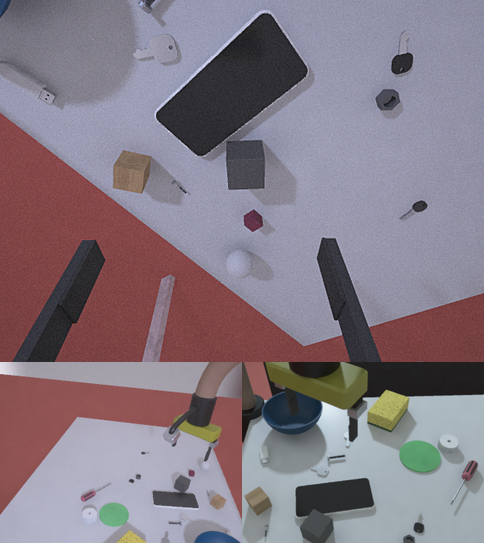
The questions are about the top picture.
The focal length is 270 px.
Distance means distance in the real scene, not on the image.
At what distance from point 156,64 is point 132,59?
22 millimetres

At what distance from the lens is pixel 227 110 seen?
0.938ft

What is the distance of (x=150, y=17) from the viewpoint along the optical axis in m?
0.239

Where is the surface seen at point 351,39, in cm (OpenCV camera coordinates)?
(10.3, -13.3, 25.5)

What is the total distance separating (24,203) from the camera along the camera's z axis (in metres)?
1.545

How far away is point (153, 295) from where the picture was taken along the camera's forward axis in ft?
7.017

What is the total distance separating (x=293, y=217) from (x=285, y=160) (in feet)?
0.333

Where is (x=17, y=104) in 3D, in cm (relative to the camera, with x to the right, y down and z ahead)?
(-23.5, -8.0, 28.5)

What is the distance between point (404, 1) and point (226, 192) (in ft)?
0.887

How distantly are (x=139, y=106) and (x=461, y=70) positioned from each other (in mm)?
332

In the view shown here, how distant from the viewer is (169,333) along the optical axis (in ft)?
8.285

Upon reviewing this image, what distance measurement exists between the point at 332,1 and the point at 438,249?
0.418 metres

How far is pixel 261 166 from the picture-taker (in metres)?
0.292

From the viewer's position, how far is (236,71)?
0.860 ft

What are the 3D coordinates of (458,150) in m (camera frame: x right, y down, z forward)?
(0.262, -0.038, 0.334)

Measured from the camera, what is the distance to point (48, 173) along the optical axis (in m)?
1.419

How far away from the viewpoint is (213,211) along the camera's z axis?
386 mm

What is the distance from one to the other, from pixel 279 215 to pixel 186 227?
13.7cm
